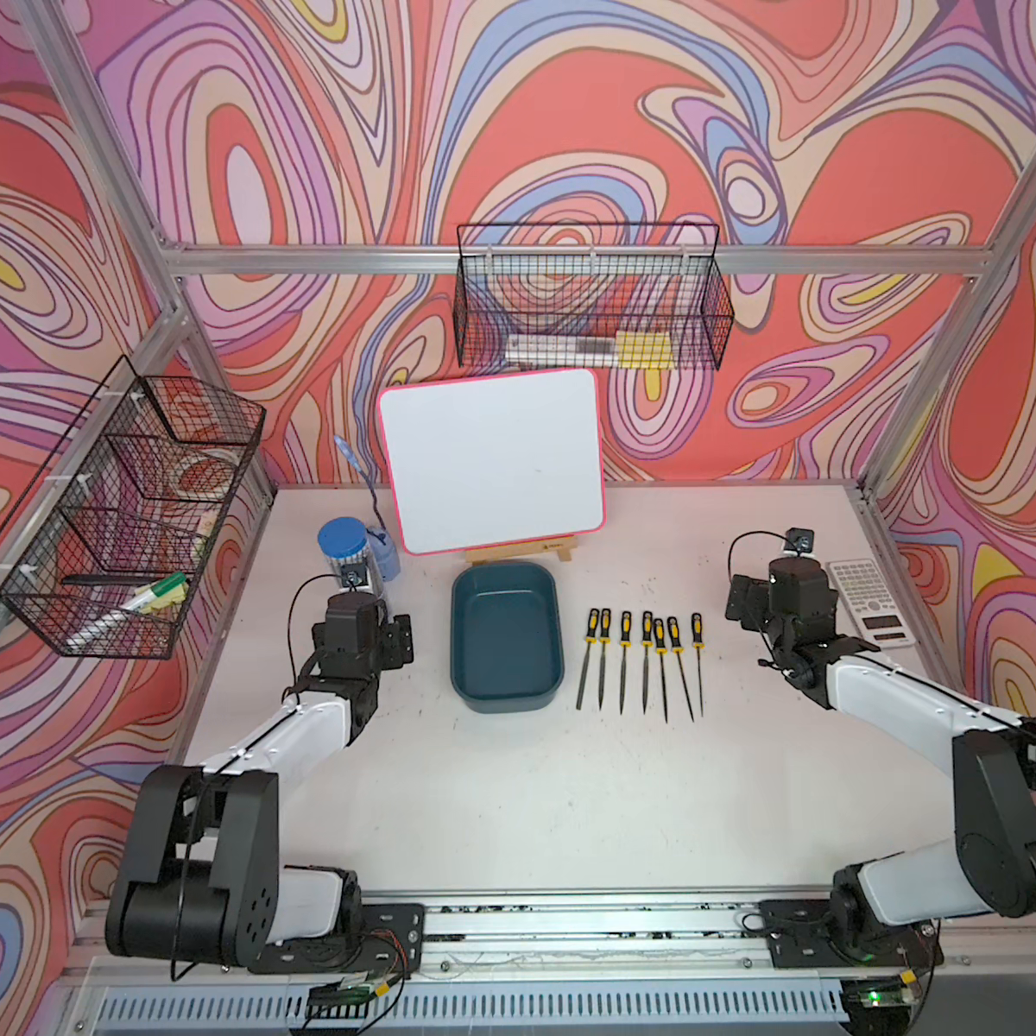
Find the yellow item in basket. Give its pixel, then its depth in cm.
(649, 345), 92.4 cm
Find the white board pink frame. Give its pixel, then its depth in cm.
(502, 460), 104.5 cm
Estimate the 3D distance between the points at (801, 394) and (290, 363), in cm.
88.3
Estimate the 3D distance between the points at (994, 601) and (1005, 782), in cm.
60.6
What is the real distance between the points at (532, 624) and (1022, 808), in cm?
67.9
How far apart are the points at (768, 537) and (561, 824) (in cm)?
45.7
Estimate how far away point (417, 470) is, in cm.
103.6
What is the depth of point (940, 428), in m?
1.055
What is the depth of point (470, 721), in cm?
92.5
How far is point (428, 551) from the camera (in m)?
1.070
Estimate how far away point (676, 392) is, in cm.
111.5
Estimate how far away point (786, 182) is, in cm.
85.8
